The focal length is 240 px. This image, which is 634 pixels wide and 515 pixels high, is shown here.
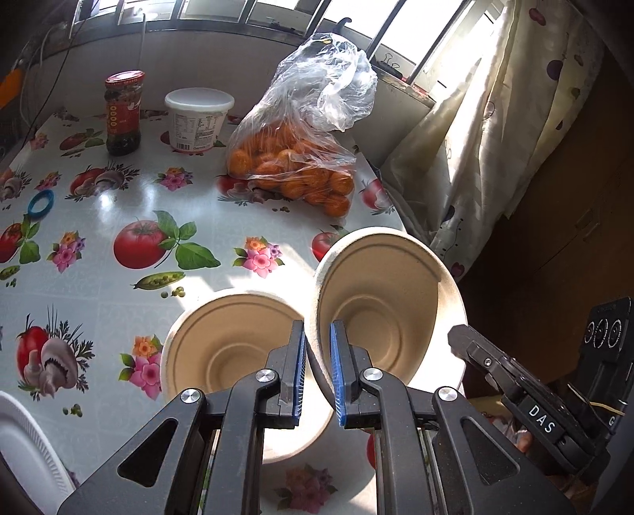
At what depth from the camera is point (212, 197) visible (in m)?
0.298

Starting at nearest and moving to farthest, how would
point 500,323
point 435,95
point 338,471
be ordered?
point 338,471 < point 435,95 < point 500,323

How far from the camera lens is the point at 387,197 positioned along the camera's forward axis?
39.8cm

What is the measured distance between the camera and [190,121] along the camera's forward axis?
0.921ft

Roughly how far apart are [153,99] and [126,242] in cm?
37.0

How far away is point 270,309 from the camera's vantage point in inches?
7.46

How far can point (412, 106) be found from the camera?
502 mm

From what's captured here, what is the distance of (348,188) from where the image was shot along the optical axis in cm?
34.3

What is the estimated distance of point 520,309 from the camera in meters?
0.652

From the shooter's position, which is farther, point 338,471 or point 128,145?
point 128,145

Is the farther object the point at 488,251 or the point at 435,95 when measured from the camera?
the point at 488,251

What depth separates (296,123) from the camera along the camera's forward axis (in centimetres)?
30.3

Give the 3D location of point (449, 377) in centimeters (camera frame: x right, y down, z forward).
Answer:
(9.2, 7.7, 13.6)

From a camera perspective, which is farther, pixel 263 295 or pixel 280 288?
pixel 280 288

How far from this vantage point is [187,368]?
0.489ft

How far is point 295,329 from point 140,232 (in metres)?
0.234

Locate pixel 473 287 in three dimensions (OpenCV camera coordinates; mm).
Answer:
(630, 85, 821)

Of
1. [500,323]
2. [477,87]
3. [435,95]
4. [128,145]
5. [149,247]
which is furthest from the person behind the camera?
[500,323]

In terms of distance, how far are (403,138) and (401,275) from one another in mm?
576

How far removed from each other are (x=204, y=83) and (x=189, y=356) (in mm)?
498

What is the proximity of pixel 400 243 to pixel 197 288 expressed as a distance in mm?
192

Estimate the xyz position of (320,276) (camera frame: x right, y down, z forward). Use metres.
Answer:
(0.003, 0.005, 0.125)

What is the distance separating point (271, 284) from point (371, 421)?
0.209 m
